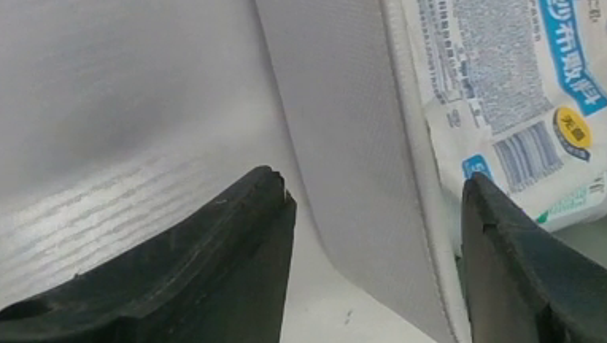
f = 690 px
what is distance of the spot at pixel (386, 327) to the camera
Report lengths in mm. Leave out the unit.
282
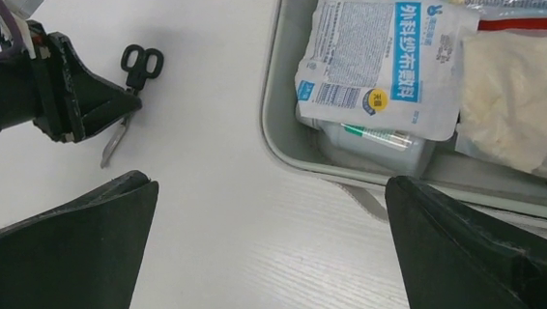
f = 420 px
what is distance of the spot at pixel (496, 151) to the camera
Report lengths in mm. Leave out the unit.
216
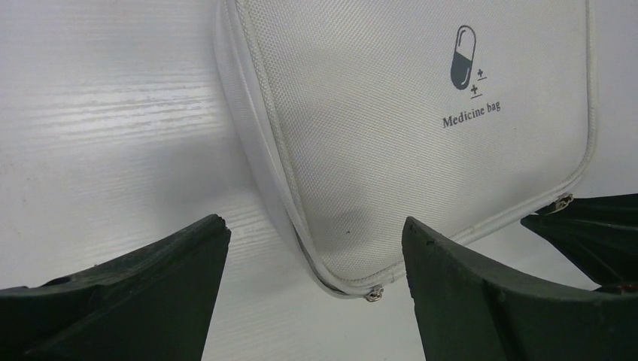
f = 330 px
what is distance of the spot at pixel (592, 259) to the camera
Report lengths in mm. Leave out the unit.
262
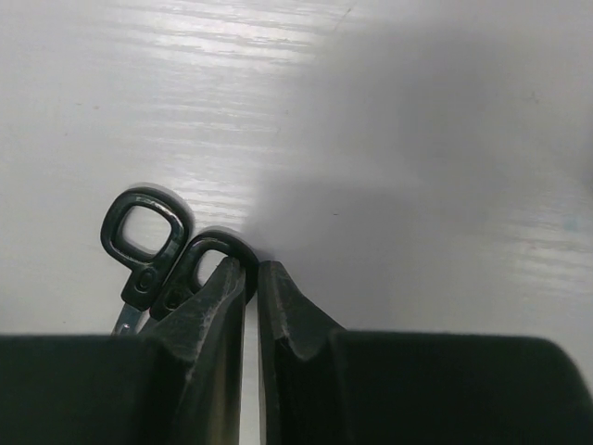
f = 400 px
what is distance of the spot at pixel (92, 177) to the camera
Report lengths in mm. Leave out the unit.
143
